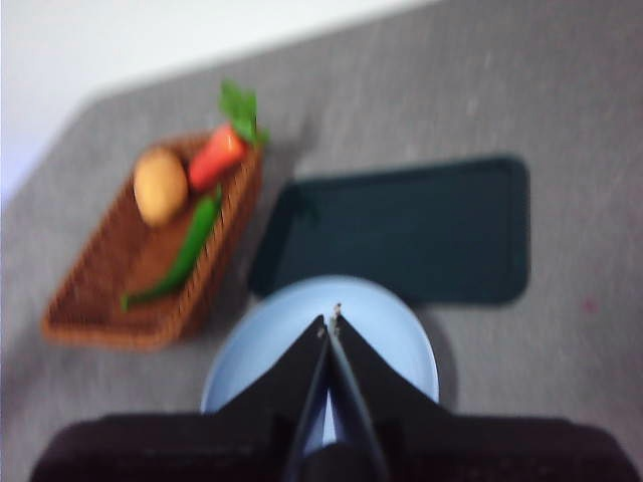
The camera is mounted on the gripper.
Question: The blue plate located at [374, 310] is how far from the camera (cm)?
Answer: 38.7 cm

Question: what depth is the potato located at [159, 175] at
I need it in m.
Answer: 0.531 m

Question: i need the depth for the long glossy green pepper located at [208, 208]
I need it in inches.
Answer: 21.1 in

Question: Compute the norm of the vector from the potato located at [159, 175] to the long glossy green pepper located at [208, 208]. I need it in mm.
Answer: 68 mm

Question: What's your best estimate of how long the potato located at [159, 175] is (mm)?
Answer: 98 mm

